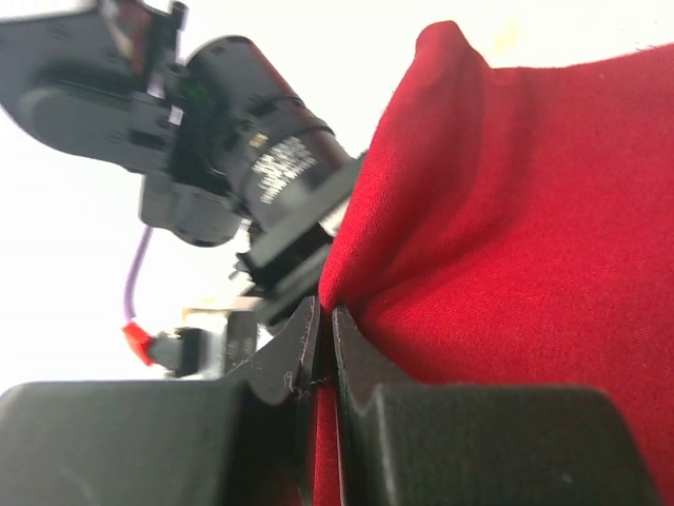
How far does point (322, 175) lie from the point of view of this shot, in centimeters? Around 18 cm.
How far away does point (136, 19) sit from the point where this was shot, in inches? Around 7 in.
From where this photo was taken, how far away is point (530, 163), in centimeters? Around 16 cm.
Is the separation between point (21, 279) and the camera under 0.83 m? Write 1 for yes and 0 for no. 1
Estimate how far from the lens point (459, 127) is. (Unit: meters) Around 0.16 m.
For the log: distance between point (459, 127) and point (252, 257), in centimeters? Around 10 cm.
